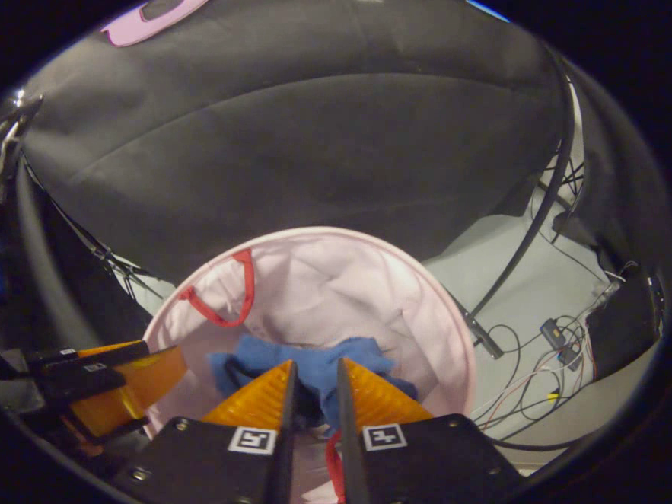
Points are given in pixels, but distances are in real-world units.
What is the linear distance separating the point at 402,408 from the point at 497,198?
2.541ft

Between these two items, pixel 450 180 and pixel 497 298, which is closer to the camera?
pixel 450 180

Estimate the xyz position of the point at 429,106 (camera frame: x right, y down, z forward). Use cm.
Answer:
(18.8, -32.2, 36.8)

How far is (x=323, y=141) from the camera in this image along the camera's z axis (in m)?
0.409

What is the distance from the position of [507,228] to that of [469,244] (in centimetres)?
25.0

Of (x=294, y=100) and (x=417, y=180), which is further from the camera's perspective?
(x=417, y=180)

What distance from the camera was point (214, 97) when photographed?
292 mm

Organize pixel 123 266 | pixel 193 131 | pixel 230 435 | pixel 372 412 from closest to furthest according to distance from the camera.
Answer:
pixel 230 435
pixel 372 412
pixel 193 131
pixel 123 266

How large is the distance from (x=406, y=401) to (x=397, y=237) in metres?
0.630

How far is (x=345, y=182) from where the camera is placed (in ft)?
1.620

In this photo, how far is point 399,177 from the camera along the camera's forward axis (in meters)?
0.507

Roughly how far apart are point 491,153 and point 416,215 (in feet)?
0.958

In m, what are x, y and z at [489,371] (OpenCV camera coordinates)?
(0.552, 0.455, 0.627)

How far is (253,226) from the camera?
54.0cm

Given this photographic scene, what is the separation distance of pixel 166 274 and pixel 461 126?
896 mm

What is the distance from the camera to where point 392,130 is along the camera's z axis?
40.9 centimetres

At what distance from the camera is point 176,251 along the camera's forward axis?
54.4 cm

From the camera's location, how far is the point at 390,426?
6.6 centimetres

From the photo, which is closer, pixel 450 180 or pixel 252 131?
pixel 252 131

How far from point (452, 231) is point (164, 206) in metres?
0.800

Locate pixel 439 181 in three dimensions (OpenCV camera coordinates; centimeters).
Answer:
(25.5, -19.6, 53.7)

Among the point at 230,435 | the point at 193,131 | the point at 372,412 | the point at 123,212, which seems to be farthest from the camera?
the point at 123,212

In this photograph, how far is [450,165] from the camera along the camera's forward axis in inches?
19.71
